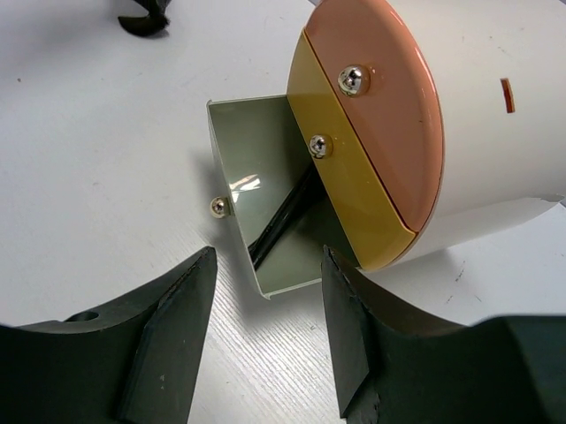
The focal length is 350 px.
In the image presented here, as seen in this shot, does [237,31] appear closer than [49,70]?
No

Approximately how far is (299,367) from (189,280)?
277 millimetres

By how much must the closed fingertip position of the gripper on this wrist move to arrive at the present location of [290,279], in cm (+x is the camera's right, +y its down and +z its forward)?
(1.4, 5.1, 22.4)

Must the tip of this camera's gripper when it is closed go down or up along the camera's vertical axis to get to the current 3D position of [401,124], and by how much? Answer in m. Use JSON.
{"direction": "up", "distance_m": 0.076}

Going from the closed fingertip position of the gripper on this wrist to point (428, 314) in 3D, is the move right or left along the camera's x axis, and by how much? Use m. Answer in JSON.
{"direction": "right", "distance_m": 0.041}

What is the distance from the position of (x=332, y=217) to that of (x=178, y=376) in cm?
32.4

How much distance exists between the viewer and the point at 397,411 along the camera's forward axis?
0.063 m

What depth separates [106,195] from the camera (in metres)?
0.400

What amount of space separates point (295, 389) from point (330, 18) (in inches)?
13.23

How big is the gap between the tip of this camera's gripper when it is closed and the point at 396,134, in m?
0.135

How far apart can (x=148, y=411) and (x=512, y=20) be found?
0.309 meters

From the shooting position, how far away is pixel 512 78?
0.220 metres

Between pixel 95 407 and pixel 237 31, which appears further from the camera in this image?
pixel 237 31

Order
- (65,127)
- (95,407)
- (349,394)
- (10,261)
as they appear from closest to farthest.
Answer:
1. (95,407)
2. (349,394)
3. (10,261)
4. (65,127)

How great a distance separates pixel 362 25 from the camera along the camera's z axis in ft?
0.793

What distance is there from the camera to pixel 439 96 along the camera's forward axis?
0.663 ft

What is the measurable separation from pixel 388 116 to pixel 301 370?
256mm

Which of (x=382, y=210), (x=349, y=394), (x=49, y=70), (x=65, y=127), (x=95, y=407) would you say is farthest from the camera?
(x=49, y=70)

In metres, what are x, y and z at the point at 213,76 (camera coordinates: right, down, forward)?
(-0.104, -0.210, 0.514)

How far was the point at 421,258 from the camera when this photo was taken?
0.430 meters

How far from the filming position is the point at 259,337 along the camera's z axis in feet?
1.163

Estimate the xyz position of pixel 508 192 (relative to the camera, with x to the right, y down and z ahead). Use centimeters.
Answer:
(16.3, -1.8, 24.9)

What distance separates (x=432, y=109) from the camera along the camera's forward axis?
0.203 m

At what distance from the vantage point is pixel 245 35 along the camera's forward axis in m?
0.568

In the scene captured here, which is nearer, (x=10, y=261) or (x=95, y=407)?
(x=95, y=407)

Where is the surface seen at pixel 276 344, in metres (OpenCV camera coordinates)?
(-0.007, 0.130, 0.355)

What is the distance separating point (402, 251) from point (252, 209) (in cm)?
20.4
